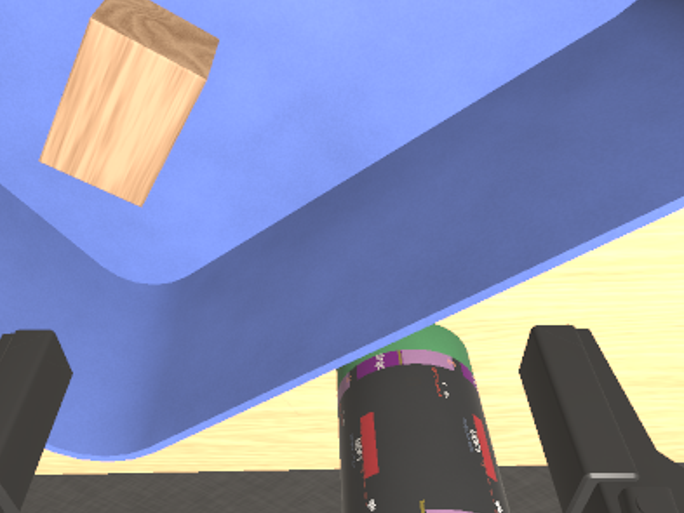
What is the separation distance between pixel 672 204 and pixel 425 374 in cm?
11.6

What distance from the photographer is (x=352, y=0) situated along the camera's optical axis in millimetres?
158

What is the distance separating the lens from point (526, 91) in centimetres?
16.6

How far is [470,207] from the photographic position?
5.82 inches

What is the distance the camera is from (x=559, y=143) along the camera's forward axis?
0.474 ft

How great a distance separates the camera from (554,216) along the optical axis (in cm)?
13.0

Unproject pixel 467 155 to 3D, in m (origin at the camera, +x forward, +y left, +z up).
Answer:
(0.162, -0.032, 0.026)

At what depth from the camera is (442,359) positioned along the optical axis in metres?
0.23

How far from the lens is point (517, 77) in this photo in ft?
0.57

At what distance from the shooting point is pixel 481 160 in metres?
0.16

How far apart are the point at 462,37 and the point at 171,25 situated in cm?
7.5

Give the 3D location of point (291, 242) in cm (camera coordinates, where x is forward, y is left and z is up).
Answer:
(18.6, 1.5, 0.4)
